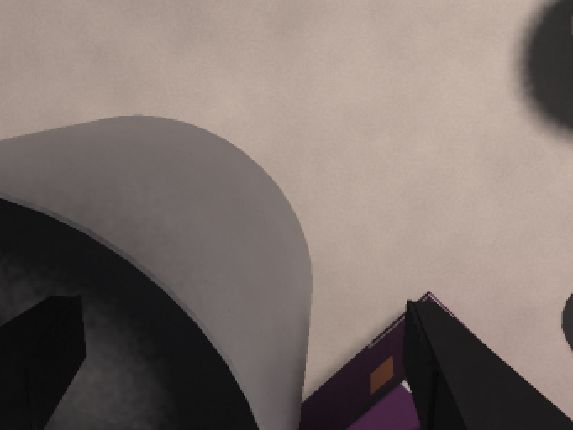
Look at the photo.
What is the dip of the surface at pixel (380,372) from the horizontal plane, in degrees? 90
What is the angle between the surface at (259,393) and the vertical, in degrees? 1
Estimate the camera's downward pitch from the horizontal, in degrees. 72
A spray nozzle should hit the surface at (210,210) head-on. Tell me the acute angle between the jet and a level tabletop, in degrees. 2
